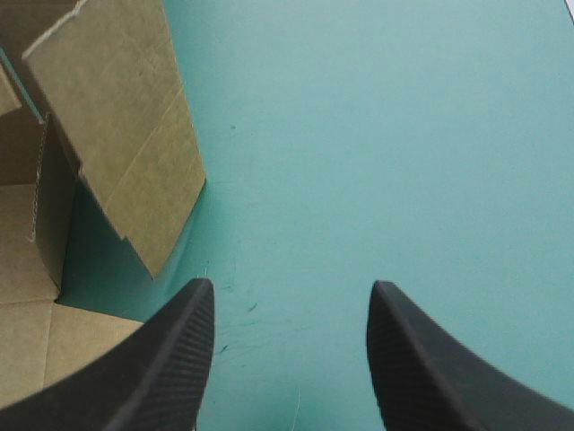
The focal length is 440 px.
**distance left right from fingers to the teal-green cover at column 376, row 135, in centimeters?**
right: 7.6

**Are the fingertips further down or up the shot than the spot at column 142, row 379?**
up

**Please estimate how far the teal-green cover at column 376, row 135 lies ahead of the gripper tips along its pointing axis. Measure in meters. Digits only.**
0.276

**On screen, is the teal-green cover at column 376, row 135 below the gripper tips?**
no

